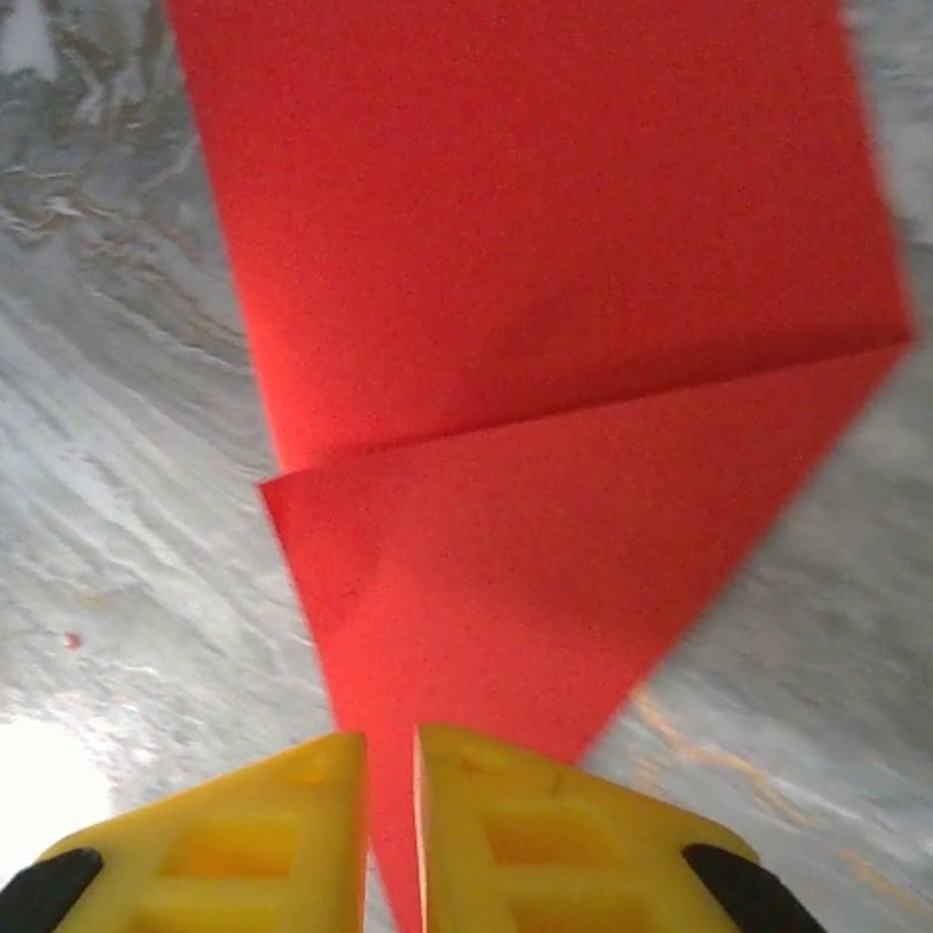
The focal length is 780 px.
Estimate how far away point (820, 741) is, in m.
0.10
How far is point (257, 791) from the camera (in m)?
0.07
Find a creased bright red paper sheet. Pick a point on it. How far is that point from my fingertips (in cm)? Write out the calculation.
Where the fingertips would meet: pixel (392, 764), depth ≈ 9.3 cm
Creased bright red paper sheet: pixel (560, 243), depth ≈ 11.2 cm
Ahead = object depth − fingertip depth = 11.2 − 9.3 = 1.9 cm
Right of the fingertips ≈ 2.4 cm
Down from the fingertips ≈ -6.8 cm
Straight-line distance = √(ahead² + right² + down²) = √(1.9² + 2.4² + (-6.8)²) = 7.5 cm
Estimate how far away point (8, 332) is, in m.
0.19
